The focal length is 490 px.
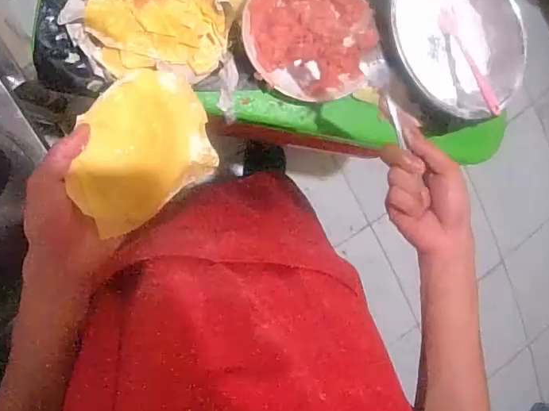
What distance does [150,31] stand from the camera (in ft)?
1.73

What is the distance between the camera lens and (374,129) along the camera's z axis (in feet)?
2.11

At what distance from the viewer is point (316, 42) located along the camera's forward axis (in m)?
0.59

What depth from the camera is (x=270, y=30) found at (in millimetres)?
586

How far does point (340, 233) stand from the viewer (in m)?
1.60

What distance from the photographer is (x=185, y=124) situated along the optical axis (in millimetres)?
374

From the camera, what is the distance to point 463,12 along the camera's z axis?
2.148ft

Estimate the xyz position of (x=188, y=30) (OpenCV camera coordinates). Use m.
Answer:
(-0.092, -0.205, 0.537)

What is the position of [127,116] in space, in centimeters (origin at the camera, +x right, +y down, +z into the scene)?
(-11.5, -7.2, 37.3)

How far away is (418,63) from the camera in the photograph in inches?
26.32

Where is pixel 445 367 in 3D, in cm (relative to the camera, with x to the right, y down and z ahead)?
(17.6, 15.3, 44.3)

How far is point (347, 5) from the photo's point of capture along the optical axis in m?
0.59
